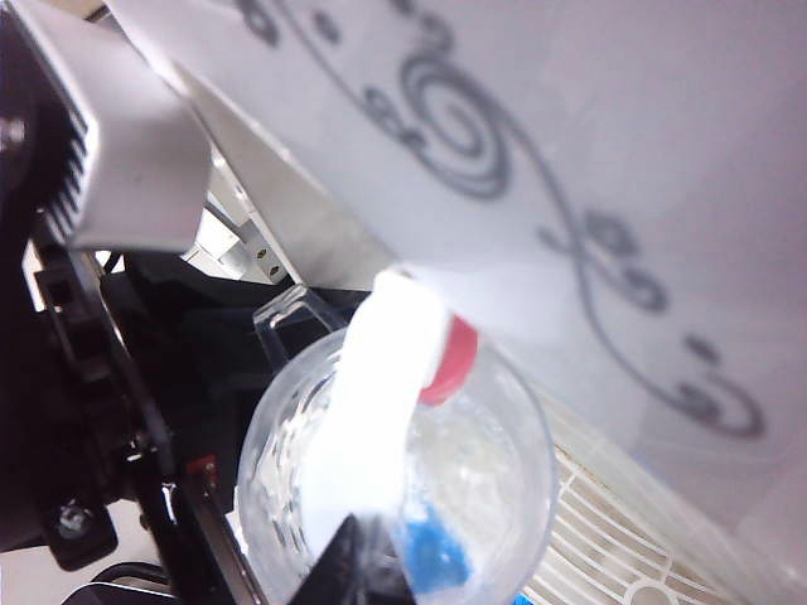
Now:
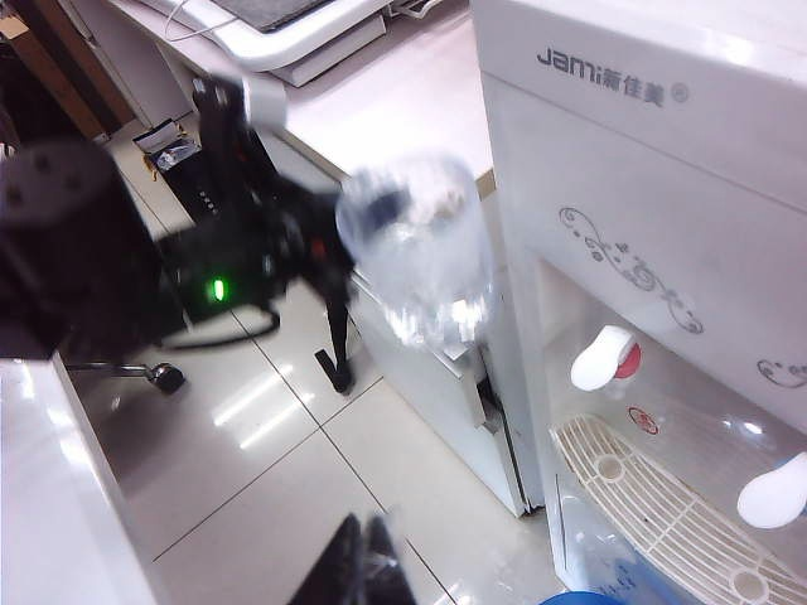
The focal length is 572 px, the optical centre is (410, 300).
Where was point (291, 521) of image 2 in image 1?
hidden
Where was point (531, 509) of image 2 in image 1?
hidden
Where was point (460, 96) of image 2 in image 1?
out of view
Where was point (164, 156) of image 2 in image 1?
out of view
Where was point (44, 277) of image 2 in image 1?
moved
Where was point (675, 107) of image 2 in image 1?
out of view
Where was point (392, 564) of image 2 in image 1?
on the gripper
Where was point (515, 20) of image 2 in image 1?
out of view
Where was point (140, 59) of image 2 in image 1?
out of view
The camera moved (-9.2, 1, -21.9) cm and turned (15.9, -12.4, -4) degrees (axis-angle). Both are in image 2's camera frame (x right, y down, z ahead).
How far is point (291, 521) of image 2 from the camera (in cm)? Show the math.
Same point in image 1: hidden, so can't triangulate
Depth by eye ≈ 114.4 cm
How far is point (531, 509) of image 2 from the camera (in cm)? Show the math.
Same point in image 1: hidden, so can't triangulate
Depth by eye ≈ 102.9 cm
